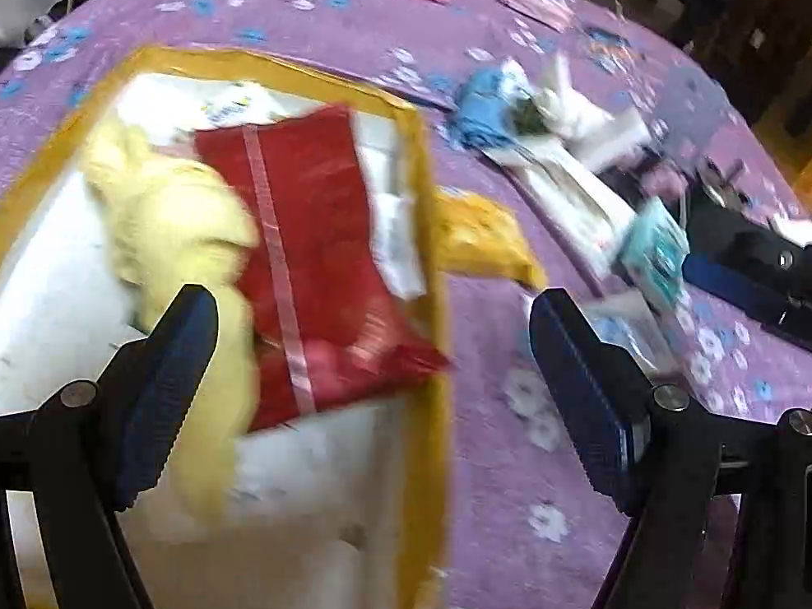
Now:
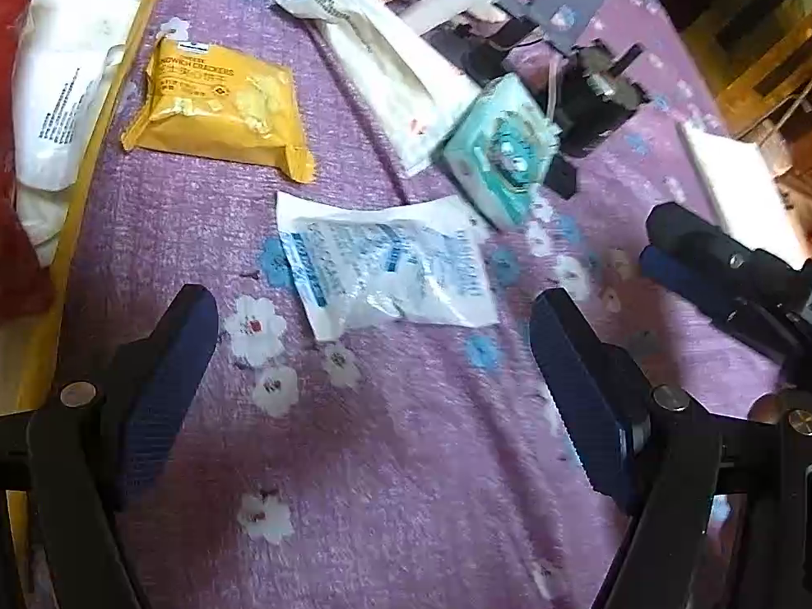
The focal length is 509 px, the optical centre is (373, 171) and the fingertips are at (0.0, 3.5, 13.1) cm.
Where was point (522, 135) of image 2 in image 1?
[669, 242]
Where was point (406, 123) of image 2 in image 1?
[592, 240]
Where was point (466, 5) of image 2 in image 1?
[623, 148]
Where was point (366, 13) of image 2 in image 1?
[559, 161]
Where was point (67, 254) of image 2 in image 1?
[445, 341]
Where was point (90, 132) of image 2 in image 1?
[417, 255]
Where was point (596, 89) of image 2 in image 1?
[713, 200]
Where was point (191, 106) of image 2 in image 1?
[471, 236]
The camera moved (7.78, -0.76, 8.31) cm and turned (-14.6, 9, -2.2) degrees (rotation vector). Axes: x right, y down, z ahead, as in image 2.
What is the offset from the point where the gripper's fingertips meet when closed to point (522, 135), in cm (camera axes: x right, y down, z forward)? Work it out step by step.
In image 1: (669, 242)
Lens distortion: too large to triangulate
Depth ≈ 26.6 cm
Right of the camera ≈ 8.0 cm
Down from the camera ≈ -2.0 cm
From the fingertips = (right, down, depth) − fingertips = (8.0, -2.0, 26.6) − (0.0, 3.5, 13.1) = (8.0, -5.5, 13.5) cm
If I closed now, would that point be between the fingertips? no
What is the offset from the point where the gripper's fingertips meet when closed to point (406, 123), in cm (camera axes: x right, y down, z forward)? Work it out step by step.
In image 1: (592, 240)
Lens distortion: too large to triangulate
Depth ≈ 24.6 cm
Right of the camera = (x − centre x) × depth ÷ focal length = (406 − 373) × 24.6 ÷ 509 = 1.6 cm
Down from the camera = (y − centre y) × depth ÷ focal length = (123 − 171) × 24.6 ÷ 509 = -2.3 cm
From the fingertips = (right, down, depth) − fingertips = (1.6, -2.3, 24.6) − (0.0, 3.5, 13.1) = (1.6, -5.8, 11.5) cm
If I closed now, would that point be between the fingertips? no
